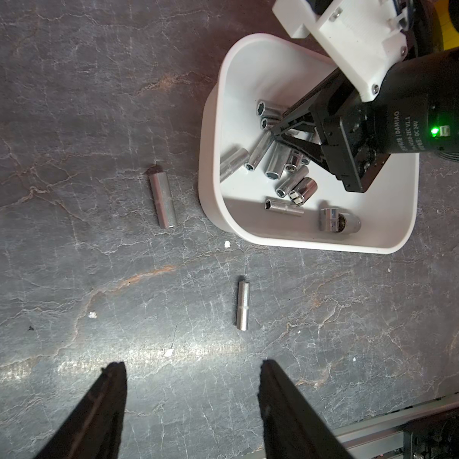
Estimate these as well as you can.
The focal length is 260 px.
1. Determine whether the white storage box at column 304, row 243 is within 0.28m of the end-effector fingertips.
Yes.
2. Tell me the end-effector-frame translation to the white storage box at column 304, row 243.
Right: 0.097m, down: 0.023m, forward: 0.130m.
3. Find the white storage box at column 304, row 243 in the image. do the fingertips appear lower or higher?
Lower.
